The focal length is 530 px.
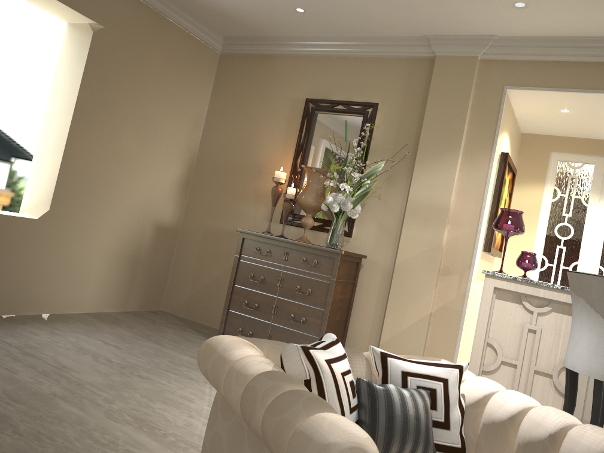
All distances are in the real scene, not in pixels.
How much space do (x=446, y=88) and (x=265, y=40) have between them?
63.4 inches

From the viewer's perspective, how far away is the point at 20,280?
10.9ft

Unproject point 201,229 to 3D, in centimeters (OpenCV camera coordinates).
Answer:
(-84, 2, 442)

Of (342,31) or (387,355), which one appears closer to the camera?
(387,355)

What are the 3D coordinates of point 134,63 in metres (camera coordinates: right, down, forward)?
(-1.20, -1.18, 3.76)

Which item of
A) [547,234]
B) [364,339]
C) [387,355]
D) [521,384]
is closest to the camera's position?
[387,355]

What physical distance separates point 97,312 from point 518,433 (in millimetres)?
3263

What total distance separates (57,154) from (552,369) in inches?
126

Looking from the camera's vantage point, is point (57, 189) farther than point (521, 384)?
Yes

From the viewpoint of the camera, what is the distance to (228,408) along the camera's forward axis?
1.29 meters

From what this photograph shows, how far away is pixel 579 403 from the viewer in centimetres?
267

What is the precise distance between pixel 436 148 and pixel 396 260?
2.60 feet

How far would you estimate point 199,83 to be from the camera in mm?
4390

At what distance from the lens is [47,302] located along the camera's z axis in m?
3.52

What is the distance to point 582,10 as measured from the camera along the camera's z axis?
2863 mm

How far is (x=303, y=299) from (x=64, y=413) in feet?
5.46

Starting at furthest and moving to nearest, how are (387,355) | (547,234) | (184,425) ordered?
1. (547,234)
2. (184,425)
3. (387,355)

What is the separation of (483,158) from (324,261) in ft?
4.06

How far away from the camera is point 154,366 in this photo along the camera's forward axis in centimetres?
289

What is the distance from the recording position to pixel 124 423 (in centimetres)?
208

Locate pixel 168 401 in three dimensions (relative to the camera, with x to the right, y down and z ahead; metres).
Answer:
(-0.60, 0.78, 2.42)

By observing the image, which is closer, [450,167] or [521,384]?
[521,384]

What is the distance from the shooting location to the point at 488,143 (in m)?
3.44
